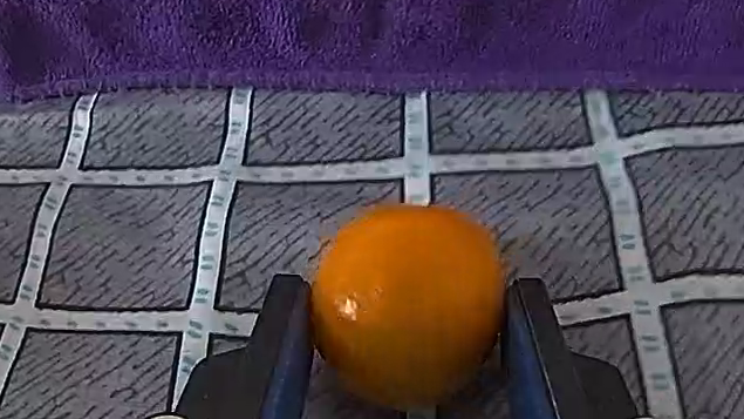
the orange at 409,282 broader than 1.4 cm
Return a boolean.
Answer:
True
